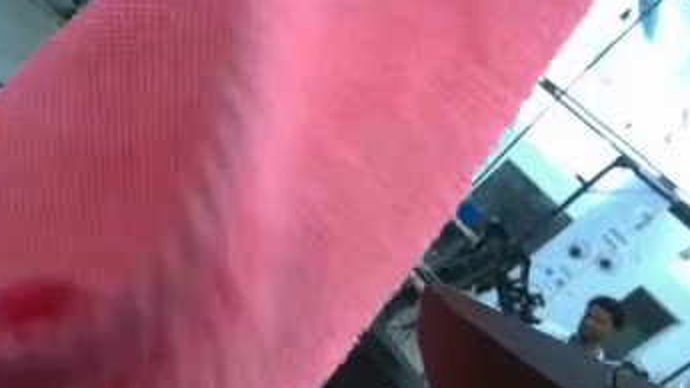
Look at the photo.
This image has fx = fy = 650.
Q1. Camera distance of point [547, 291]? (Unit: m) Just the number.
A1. 4.05

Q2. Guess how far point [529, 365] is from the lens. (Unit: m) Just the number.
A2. 0.08

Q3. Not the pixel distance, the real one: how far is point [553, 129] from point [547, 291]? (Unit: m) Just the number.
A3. 0.97

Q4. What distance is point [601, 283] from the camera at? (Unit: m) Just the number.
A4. 4.03

